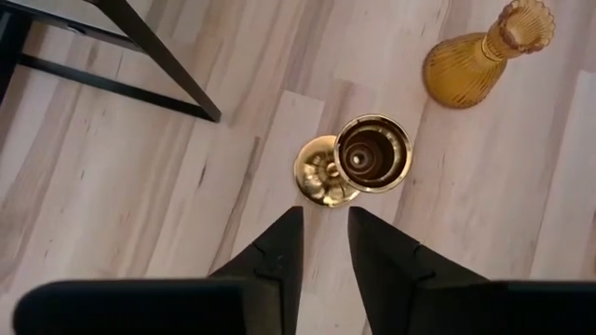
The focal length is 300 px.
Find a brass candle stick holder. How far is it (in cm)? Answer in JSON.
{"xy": [350, 163], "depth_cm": 13.3}
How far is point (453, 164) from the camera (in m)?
0.29
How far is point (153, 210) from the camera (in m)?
0.28
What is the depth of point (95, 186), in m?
0.28
